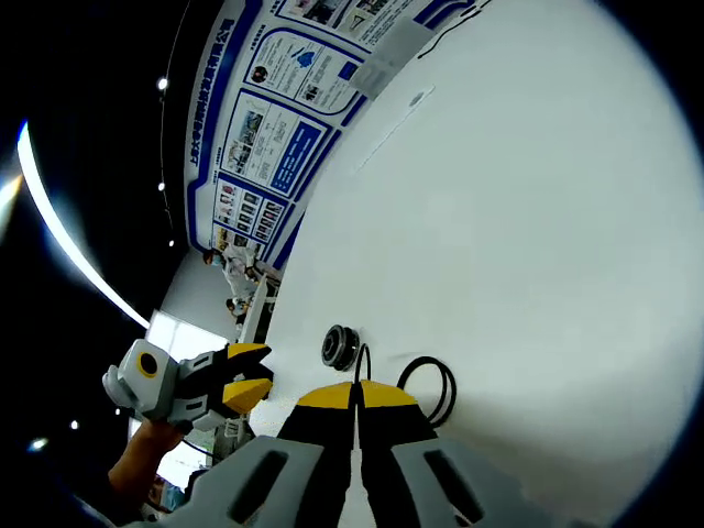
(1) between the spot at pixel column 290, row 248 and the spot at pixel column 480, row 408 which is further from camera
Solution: The spot at pixel column 290, row 248
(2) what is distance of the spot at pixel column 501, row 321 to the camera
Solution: 98 millimeters
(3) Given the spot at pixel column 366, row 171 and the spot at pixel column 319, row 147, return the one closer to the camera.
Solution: The spot at pixel column 366, row 171
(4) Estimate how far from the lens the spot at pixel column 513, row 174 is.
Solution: 118 millimeters
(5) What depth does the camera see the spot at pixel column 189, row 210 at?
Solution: 3036 millimeters
